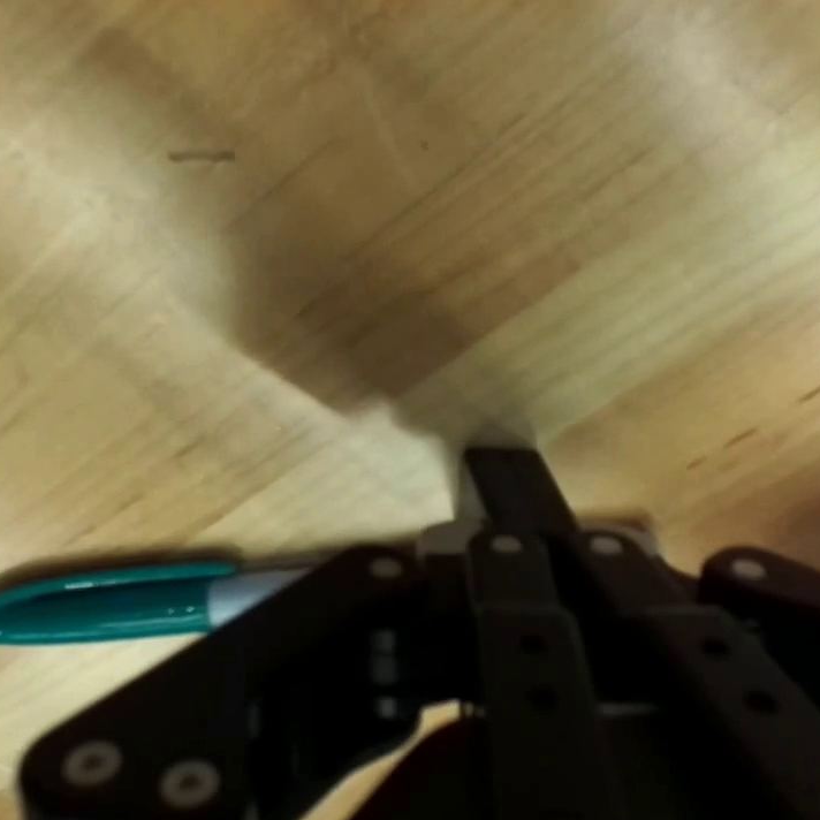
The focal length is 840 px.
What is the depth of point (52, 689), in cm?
19.3
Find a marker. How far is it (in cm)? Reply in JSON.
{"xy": [162, 600], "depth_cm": 17.3}
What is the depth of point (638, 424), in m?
0.163
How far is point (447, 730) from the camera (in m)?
0.092
